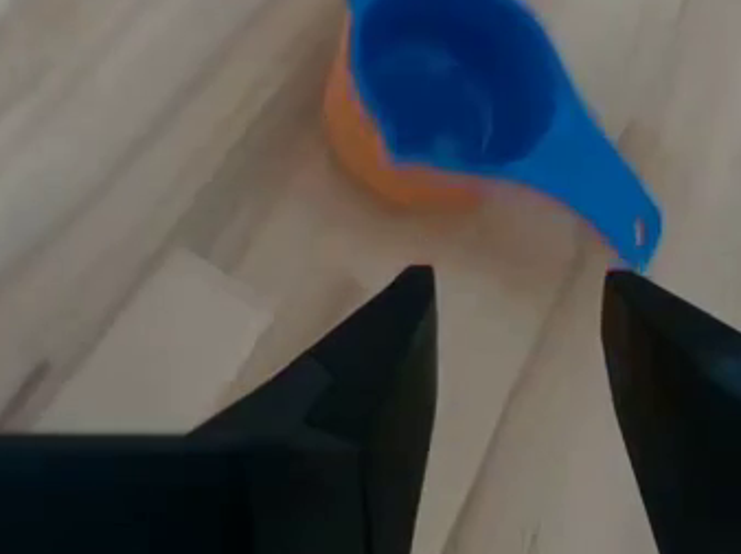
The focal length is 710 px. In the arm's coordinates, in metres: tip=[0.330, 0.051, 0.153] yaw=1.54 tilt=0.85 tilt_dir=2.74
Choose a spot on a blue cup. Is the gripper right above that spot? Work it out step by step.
Blue cup: at (454, 82)
Where the gripper would land: (324, 422)
Gap right in the image ~ 0.033 m
Gap up in the image ~ 0.124 m
Image right, in the arm's axes = (cos(yaw), sin(yaw)) = (cos(1.54), sin(1.54)) = (0.031, 1.000)
Image up, in the arm's axes = (-sin(yaw), cos(yaw)) = (-1.000, 0.031)
Move = gap right * image right + gap up * image up = 0.033 * (0.031, 1.000) + 0.124 * (-1.000, 0.031) = (-0.123, 0.037) m
Target = tip + move = (0.330, 0.051) + (-0.123, 0.037) = (0.207, 0.088) m
Length of the move = sqrt((-0.123)**2 + 0.037**2) = 0.128 m
Lined up (within 0.02 m)? 0.128 >= 0.02, so no
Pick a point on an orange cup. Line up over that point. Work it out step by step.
Orange cup: at (373, 165)
Where the gripper would land: (324, 422)
Gap right in the image ~ 0.006 m
Gap up in the image ~ 0.089 m
Image right, in the arm's axes = (cos(yaw), sin(yaw)) = (cos(1.54), sin(1.54)) = (0.031, 1.000)
Image up, in the arm's axes = (-sin(yaw), cos(yaw)) = (-1.000, 0.031)
Move = gap right * image right + gap up * image up = 0.006 * (0.031, 1.000) + 0.089 * (-1.000, 0.031) = (-0.089, 0.009) m
Target = tip + move = (0.330, 0.051) + (-0.089, 0.009) = (0.241, 0.060) m
Length of the move = sqrt((-0.089)**2 + 0.009**2) = 0.089 m
Lined up to begin with (within 0.02 m)? 0.089 >= 0.02, so no
